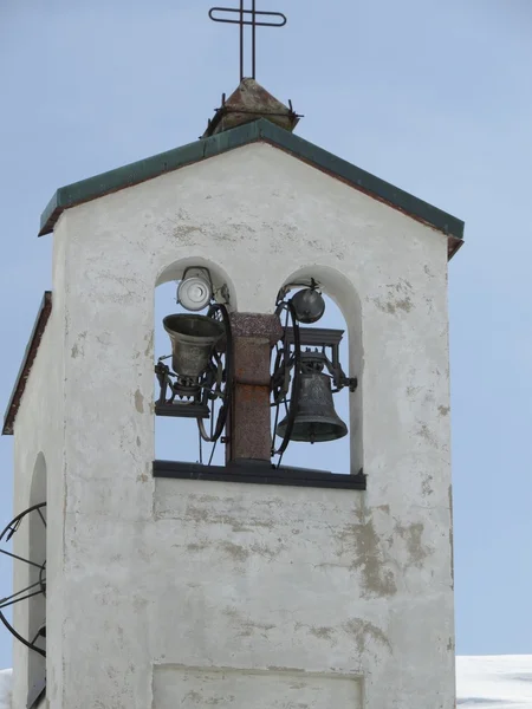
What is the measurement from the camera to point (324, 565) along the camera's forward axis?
21891 millimetres

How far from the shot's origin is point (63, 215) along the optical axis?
73.2 feet

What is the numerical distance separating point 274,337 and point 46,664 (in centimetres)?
291

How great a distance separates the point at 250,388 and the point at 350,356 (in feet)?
2.73

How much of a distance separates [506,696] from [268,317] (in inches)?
223

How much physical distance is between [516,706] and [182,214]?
6133 mm

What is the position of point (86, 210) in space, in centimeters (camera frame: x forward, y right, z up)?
(2231, -131, 105)

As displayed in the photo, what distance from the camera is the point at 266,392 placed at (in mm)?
22516

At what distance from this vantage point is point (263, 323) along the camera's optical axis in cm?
2244

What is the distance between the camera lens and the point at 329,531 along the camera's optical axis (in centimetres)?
2197

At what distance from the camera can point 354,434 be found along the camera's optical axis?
22.6 meters

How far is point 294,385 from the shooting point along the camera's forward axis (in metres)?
22.6

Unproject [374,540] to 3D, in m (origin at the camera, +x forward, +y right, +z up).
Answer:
(22.03, 0.78, -1.34)

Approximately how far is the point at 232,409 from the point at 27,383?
7.19ft

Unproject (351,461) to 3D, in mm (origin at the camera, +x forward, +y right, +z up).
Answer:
(22516, 632, -789)

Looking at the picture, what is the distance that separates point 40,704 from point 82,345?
2689mm

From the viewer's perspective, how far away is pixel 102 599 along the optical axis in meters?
21.3

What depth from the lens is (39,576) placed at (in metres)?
23.5
